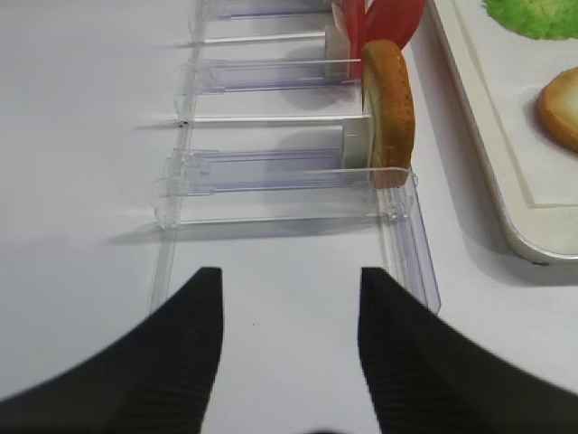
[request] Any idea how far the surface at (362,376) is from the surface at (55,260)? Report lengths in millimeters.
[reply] Roughly 224 mm.
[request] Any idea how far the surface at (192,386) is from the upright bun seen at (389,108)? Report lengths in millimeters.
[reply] Roughly 208 mm.
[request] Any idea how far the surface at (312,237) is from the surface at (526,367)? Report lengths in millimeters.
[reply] Roughly 152 mm.
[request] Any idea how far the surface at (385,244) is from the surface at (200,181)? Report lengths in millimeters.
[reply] Roughly 150 mm.
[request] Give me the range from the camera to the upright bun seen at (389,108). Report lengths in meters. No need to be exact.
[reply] It's roughly 0.26 m from the lens.
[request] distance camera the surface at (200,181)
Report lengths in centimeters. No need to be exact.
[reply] The surface at (200,181) sits about 35 cm away.
